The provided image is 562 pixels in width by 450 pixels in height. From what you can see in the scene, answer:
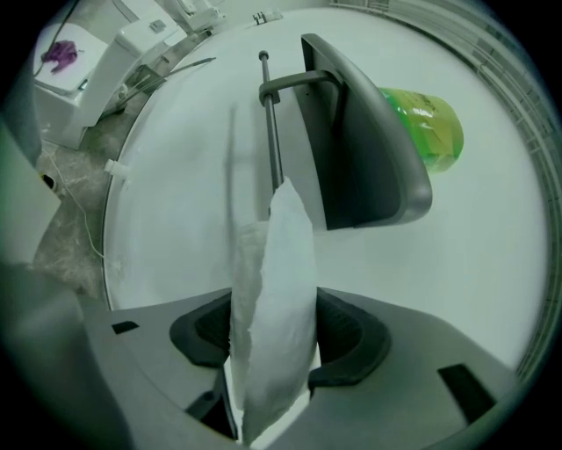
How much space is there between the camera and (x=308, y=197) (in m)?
0.157

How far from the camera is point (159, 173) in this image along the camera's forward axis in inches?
9.66

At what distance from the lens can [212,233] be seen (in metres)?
0.184

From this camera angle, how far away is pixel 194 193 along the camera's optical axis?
0.203 metres

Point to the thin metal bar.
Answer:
(270, 132)

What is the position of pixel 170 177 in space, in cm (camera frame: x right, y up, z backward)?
(-23.0, 9.5, -22.9)

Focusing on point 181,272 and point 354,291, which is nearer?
point 354,291

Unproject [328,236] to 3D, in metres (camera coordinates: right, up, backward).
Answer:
(0.057, -0.016, -0.146)

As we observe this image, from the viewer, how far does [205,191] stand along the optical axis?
198 mm

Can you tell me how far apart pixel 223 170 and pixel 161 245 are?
0.198m

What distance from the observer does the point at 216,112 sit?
0.227m

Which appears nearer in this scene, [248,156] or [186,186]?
[248,156]

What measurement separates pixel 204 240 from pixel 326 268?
0.577ft

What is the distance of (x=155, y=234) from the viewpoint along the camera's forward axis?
22.1 centimetres

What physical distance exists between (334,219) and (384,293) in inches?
4.21

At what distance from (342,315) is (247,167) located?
197mm

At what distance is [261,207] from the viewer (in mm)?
169

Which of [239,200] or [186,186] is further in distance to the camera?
[186,186]
